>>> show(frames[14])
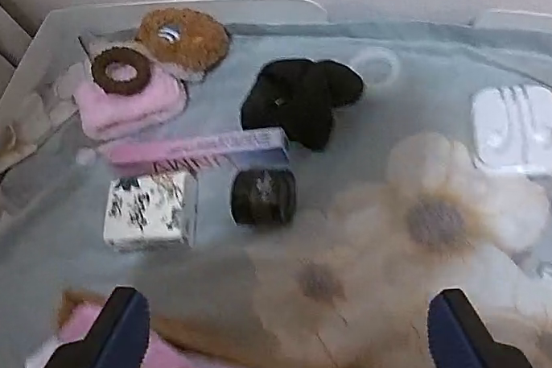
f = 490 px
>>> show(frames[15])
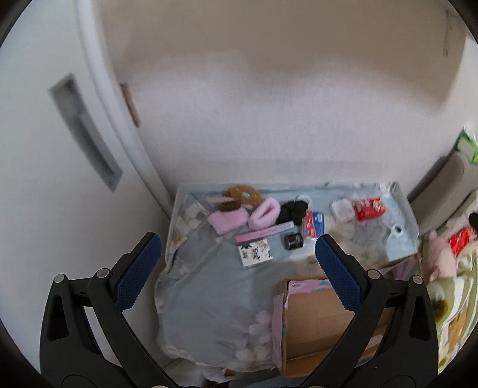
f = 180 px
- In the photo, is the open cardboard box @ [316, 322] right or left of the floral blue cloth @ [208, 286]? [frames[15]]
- Right.
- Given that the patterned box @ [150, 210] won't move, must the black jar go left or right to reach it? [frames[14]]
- Left.
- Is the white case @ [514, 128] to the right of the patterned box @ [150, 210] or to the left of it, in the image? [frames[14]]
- Right.
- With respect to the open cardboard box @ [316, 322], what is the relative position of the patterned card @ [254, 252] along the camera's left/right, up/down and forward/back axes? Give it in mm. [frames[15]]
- Left: 118 mm, up: 126 mm, forward: 101 mm.
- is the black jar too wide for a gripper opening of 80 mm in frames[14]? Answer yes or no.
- No.
